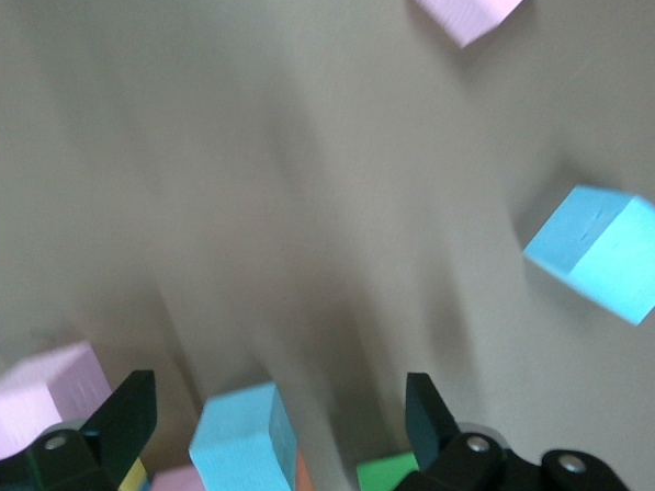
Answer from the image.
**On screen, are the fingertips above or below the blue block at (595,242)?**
below

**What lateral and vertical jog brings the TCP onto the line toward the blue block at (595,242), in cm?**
18.6 cm to the right, then 5.0 cm up

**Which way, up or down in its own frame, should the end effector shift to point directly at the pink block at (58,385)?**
down

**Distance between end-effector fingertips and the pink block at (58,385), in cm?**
21.2 cm

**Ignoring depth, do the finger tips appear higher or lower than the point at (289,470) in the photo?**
higher

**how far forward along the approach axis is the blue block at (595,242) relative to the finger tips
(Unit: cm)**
9.9 cm

